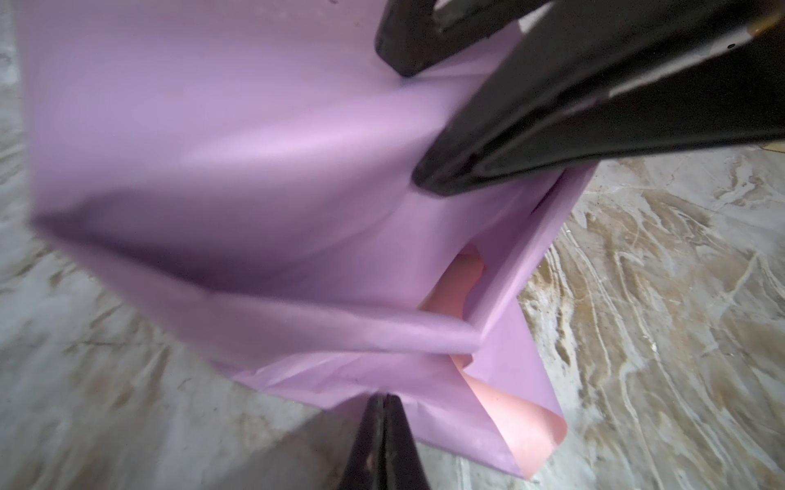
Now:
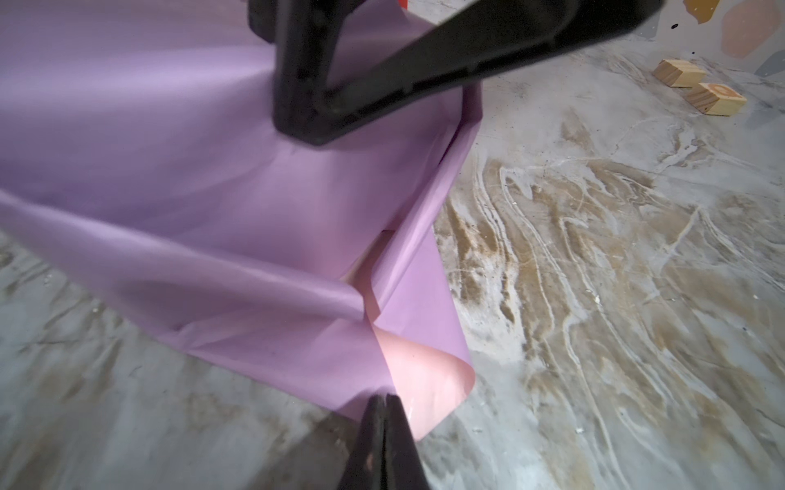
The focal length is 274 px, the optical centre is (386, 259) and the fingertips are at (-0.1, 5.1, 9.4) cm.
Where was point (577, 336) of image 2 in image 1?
[634, 386]
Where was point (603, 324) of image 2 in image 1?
[660, 375]
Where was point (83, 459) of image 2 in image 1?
[134, 478]
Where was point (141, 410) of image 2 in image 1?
[191, 428]
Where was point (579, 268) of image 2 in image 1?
[635, 311]
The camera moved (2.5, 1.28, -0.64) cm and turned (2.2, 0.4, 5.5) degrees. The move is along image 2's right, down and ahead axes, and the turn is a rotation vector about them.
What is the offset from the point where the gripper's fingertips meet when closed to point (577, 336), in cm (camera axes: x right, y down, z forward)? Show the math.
Same point in image 1: (634, 386)
Lens distortion: small
With the camera's turn undone = (634, 386) rotated by (-2.2, -0.4, -5.5) degrees = (646, 373)
Disparity in x = 646 - 577 = 69 px
Pixels from centre = 646 - 386 = 260 px
Depth = (focal length * move right - pixels from centre * move ahead) / disparity = (274 * 2.5 - 260 * (-0.64)) / 69 = (685 - (-166.4)) / 69 = 851.4 / 69 = 12.3 cm
Right of the camera ≈ 8.6 cm
Down from the camera ≈ 3.2 cm
From the fingertips = (right, down, depth) - fingertips = (8.6, 3.2, 12.3) - (-0.1, 5.1, 9.4) = (8.7, -1.9, 2.9) cm
If I closed now, would that point be between the fingertips? no
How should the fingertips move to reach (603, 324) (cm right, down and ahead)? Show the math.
Same point in image 1: (660, 375)
Lens distortion: small
With the camera's turn undone = (660, 375) rotated by (-2.2, -0.4, -5.5) degrees = (671, 360)
Disparity in x = 671 - 603 = 68 px
Pixels from centre = 671 - 386 = 285 px
Depth = (focal length * move right - pixels from centre * move ahead) / disparity = (274 * 2.5 - 285 * (-0.64)) / 68 = (685 - (-182.4)) / 68 = 867.4 / 68 = 12.8 cm
Right of the camera ≈ 10.2 cm
Down from the camera ≈ 2.8 cm
From the fingertips = (right, down, depth) - fingertips = (10.2, 2.8, 12.8) - (-0.1, 5.1, 9.4) = (10.3, -2.3, 3.4) cm
If I closed now, would that point be between the fingertips? no
